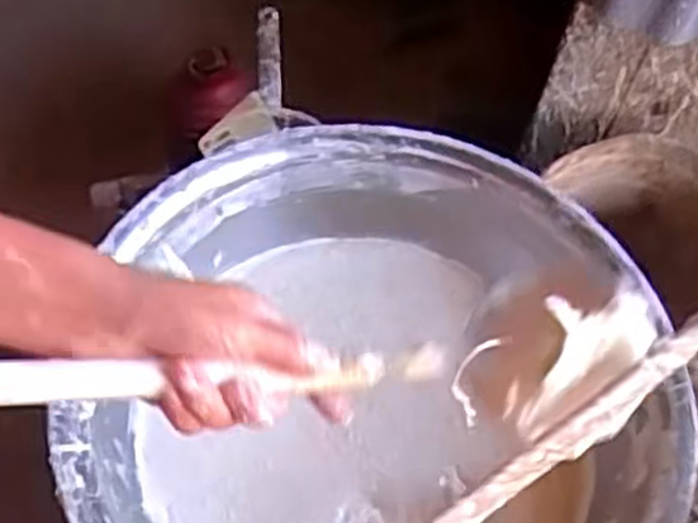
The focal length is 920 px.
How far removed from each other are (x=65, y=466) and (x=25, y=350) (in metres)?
0.304

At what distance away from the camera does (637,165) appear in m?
1.246

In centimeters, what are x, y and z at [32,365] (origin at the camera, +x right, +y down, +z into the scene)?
(-14.5, 4.7, 42.4)

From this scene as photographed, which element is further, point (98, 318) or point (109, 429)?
point (109, 429)

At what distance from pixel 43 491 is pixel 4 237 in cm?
116.3

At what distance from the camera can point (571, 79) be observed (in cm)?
126.0

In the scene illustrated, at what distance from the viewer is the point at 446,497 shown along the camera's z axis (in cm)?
85.2

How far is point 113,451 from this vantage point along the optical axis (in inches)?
31.63

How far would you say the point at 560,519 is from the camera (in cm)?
83.2

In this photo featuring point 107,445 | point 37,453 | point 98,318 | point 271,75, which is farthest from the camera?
point 37,453

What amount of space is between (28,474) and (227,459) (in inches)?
29.67

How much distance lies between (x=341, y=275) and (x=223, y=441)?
227 millimetres

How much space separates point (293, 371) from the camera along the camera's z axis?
46.4cm

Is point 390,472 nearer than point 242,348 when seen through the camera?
No

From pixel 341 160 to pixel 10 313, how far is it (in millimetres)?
558

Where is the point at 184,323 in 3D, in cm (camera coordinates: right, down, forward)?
(-7.8, 2.9, 43.6)

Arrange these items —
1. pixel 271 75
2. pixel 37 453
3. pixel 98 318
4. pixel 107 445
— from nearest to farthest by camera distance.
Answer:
pixel 98 318, pixel 107 445, pixel 271 75, pixel 37 453

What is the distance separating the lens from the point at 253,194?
943mm

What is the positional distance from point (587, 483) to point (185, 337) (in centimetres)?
51.4

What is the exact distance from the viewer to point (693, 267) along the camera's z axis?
1.255 metres

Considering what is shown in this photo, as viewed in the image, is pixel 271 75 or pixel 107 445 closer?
pixel 107 445

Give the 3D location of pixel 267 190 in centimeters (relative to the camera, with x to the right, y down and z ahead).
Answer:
(-8.4, -7.4, 94.7)

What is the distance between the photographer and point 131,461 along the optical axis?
825 millimetres
